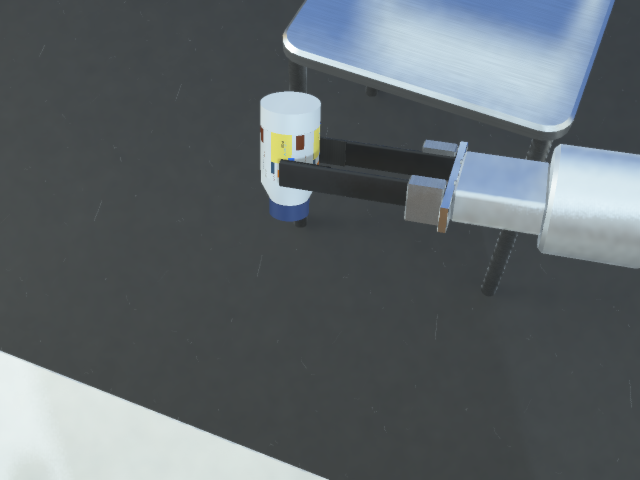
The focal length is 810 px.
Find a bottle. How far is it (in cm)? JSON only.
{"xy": [288, 142], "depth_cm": 55.6}
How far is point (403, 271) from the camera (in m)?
1.50
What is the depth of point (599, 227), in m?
0.51
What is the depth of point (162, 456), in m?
0.69
